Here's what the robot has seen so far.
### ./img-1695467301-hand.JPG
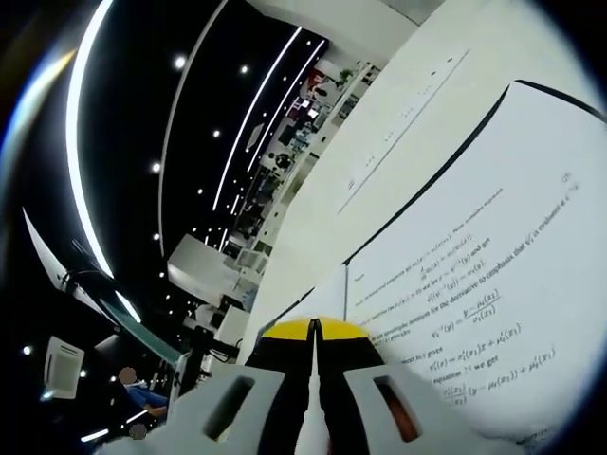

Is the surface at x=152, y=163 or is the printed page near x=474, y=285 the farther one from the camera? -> The surface at x=152, y=163.
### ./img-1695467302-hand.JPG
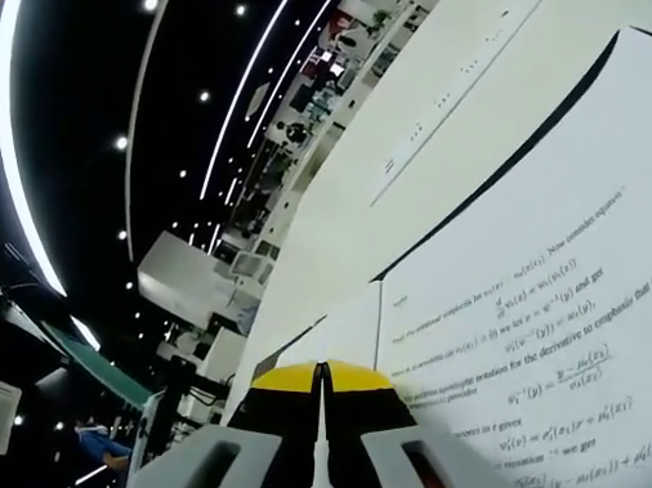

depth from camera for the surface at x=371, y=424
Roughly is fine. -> 63 mm.
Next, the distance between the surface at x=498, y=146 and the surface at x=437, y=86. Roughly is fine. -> 161 mm.
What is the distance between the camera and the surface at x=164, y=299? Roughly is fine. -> 4021 mm.
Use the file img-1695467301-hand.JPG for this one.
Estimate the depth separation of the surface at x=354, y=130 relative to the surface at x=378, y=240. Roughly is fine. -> 366 mm.
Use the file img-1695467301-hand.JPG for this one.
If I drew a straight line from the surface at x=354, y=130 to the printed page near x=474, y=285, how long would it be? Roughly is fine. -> 575 mm.
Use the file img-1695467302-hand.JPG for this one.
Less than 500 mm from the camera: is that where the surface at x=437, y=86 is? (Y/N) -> Y.
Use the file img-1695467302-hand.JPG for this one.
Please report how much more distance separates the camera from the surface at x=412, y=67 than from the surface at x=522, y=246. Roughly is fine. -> 296 mm.
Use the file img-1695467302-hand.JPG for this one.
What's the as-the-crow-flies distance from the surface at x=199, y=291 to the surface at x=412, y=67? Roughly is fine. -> 4281 mm.
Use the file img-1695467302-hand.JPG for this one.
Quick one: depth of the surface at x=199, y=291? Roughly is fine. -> 3924 mm.
